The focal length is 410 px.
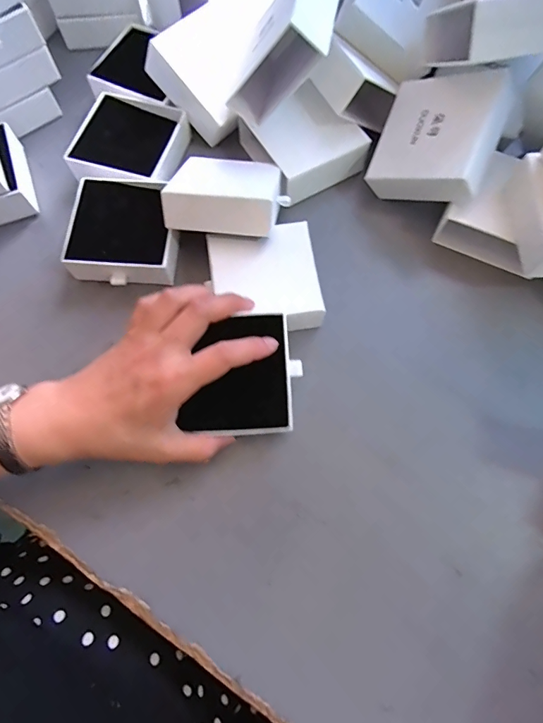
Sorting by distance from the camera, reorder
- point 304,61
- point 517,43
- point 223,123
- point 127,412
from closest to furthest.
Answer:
point 127,412 < point 517,43 < point 304,61 < point 223,123

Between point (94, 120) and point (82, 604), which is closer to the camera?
point (82, 604)

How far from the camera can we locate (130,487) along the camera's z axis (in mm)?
314

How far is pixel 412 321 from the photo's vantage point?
0.365 metres

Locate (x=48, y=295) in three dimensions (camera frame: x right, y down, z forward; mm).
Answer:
(-201, -59, 372)

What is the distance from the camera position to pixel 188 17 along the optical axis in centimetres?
38.6

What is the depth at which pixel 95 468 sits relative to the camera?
1.034ft

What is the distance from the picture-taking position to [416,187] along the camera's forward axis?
13.90 inches

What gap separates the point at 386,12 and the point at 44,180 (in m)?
0.351

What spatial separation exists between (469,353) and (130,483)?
0.297m

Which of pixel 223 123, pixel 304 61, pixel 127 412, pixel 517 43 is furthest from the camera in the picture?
pixel 223 123

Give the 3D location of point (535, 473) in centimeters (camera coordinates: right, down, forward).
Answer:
(20.2, 8.6, 31.5)

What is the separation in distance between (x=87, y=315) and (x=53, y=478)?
145 millimetres

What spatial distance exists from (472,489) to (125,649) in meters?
0.291

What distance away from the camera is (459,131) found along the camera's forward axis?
33.1 cm

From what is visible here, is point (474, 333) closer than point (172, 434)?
No

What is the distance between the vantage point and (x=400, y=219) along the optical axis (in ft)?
1.281

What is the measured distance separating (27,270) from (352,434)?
1.084 ft

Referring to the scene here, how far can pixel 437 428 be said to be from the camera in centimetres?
34.6

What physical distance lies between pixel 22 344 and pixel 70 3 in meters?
0.362

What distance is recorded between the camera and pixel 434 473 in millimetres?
339

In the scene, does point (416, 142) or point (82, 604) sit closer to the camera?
point (82, 604)

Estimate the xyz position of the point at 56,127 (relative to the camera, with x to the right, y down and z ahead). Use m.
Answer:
(-0.230, -0.250, 0.440)
